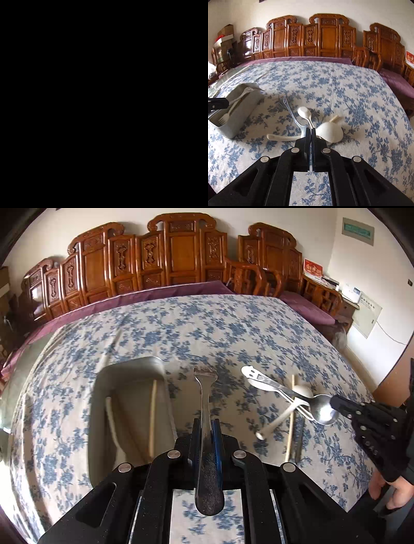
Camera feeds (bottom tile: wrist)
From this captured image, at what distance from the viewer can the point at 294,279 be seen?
1.135 m

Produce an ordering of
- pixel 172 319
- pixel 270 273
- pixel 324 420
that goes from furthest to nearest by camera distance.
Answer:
1. pixel 270 273
2. pixel 172 319
3. pixel 324 420

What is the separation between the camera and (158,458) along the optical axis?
0.075 meters

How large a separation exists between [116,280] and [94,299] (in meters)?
0.234

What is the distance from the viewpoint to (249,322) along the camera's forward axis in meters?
0.451

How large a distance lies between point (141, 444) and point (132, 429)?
2.9 cm

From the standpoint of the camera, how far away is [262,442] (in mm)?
224

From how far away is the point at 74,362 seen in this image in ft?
1.042

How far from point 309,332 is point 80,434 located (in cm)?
70.3

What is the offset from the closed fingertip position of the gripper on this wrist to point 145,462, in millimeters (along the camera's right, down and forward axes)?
(-88, 78, 65)

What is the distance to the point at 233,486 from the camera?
0.221 feet

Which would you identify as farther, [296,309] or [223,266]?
[223,266]

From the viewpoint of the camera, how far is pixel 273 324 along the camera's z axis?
461mm

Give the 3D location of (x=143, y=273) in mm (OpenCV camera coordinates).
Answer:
(-475, -826, 910)

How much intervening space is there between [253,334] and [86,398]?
16.97 inches

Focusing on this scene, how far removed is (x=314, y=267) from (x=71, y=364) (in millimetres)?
2032

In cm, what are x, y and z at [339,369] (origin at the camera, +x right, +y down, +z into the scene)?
(39.7, -4.4, 35.2)

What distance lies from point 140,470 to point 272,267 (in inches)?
62.87

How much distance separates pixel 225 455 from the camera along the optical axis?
84mm

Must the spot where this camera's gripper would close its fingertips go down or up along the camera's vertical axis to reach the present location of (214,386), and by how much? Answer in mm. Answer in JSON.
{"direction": "up", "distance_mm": 29}

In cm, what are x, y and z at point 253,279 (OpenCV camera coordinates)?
(27.4, -61.0, 75.7)

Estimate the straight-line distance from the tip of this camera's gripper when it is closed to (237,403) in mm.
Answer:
147

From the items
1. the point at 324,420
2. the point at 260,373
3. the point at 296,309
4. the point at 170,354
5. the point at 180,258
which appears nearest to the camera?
the point at 324,420

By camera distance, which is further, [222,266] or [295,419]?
[222,266]

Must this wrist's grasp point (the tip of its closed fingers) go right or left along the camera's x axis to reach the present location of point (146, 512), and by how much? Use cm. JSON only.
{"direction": "left", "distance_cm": 2.2}

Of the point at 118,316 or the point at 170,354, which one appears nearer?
the point at 170,354

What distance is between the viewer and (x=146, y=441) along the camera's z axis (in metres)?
0.216
